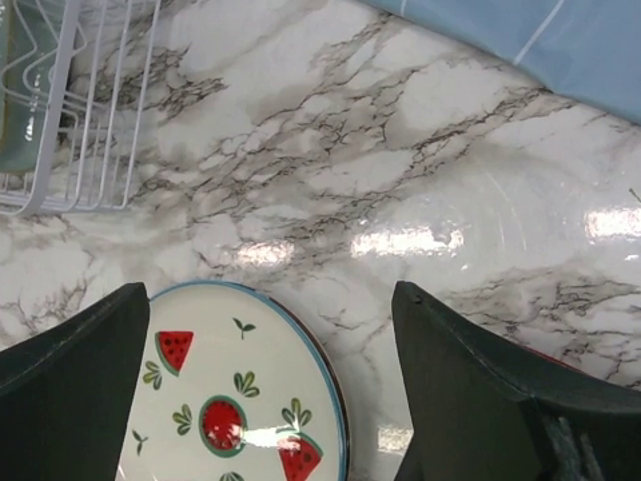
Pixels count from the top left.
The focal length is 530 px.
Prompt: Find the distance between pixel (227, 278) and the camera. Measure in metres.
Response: 0.392 m

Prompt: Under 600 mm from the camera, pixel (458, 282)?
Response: Yes

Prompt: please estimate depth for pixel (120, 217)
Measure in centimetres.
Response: 44.4 cm

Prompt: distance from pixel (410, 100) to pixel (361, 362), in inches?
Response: 6.8 in

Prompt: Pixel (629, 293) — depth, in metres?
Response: 0.284 m

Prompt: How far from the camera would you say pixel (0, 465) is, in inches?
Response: 2.8 in

